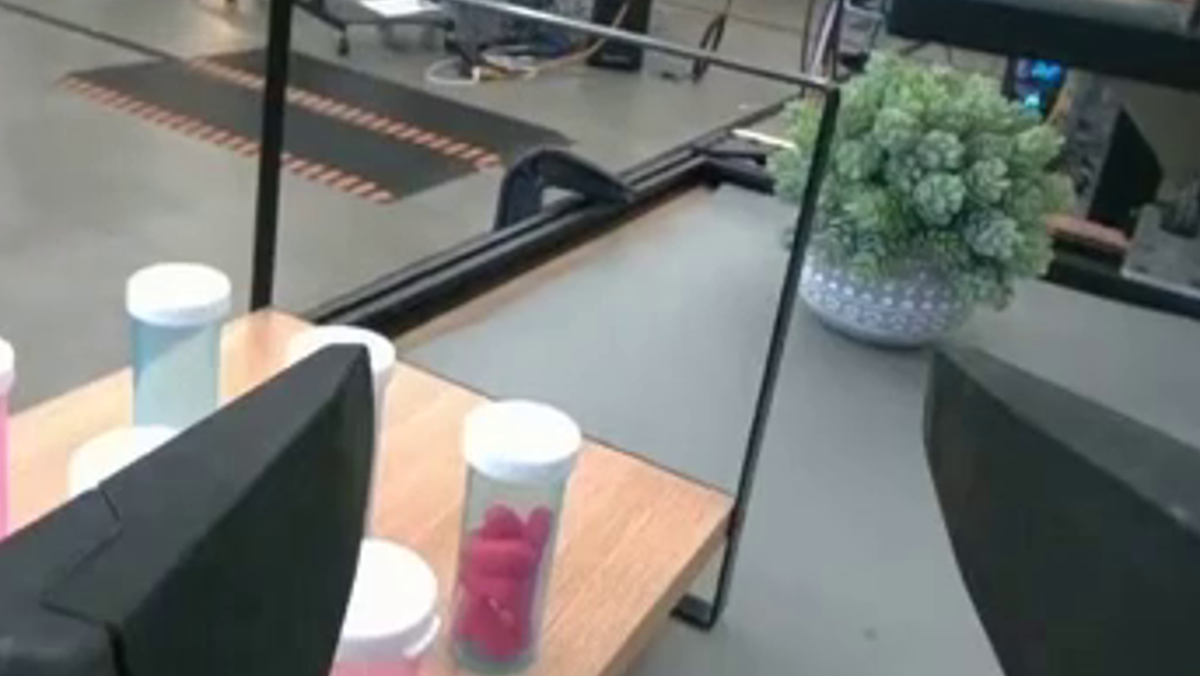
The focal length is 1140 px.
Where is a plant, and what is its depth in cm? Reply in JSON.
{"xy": [942, 187], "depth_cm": 54.6}
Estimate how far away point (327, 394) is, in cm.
9.3
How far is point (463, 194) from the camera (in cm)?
243.4
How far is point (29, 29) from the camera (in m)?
3.197
